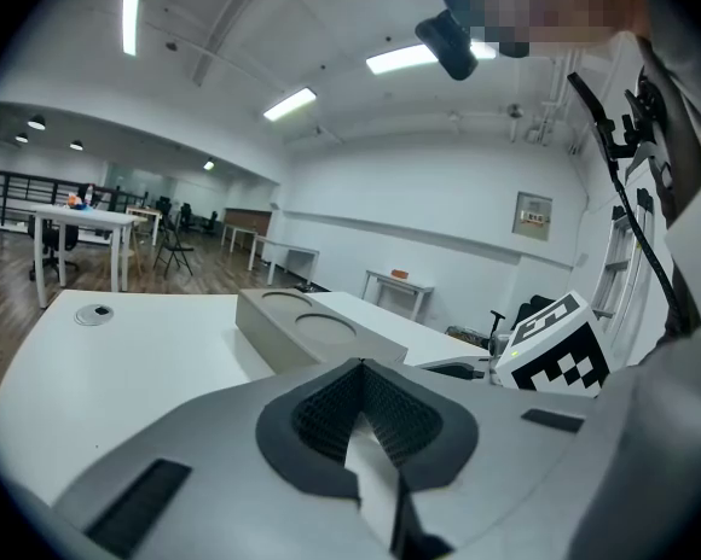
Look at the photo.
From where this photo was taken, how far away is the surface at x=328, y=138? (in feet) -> 10.5
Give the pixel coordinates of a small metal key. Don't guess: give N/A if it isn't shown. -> N/A
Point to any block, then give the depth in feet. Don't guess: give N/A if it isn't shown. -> x=295, y=338, 0.6 ft
